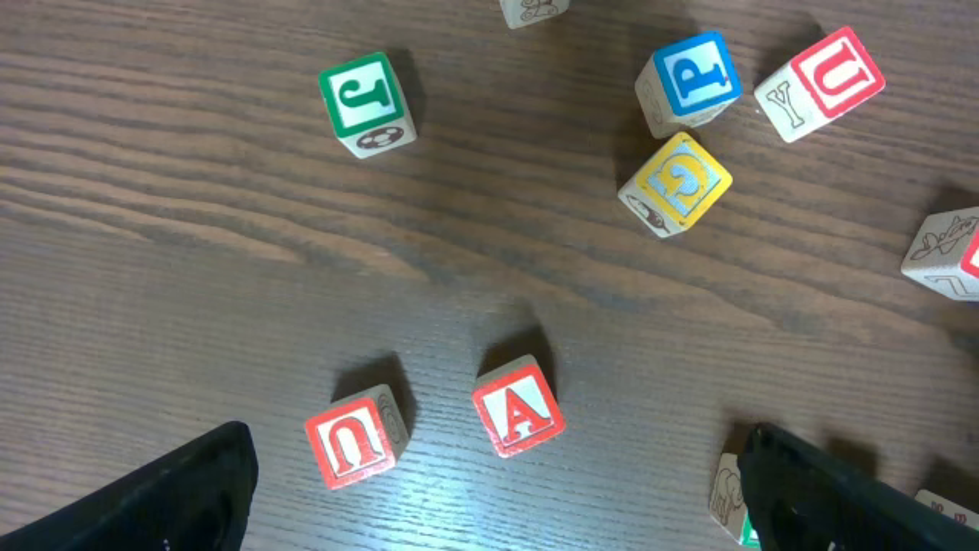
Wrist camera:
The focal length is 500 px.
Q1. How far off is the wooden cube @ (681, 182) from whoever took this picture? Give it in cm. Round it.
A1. 20 cm

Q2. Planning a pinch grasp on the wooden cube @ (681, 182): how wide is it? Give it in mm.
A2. 36 mm

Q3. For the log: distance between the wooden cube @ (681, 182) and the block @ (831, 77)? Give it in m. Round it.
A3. 0.08 m

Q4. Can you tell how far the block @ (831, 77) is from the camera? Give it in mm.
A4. 201 mm

